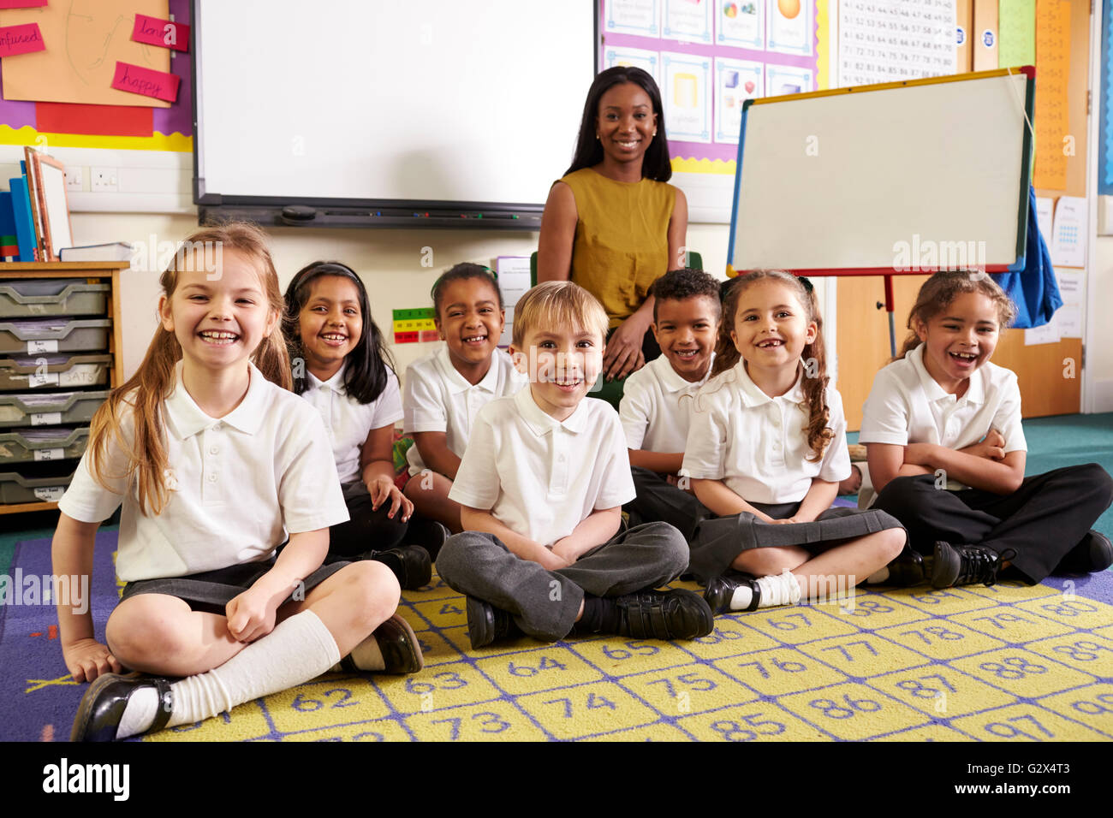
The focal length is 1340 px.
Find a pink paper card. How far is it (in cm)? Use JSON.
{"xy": [145, 81], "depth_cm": 311.0}
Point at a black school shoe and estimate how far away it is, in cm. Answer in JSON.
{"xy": [663, 614], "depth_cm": 200.9}
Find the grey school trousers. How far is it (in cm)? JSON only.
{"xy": [561, 585], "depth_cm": 197.3}
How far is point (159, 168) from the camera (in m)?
3.158
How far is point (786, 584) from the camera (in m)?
2.174
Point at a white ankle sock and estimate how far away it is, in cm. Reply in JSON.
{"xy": [243, 676], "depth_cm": 175.6}
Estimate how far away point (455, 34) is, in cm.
350.1
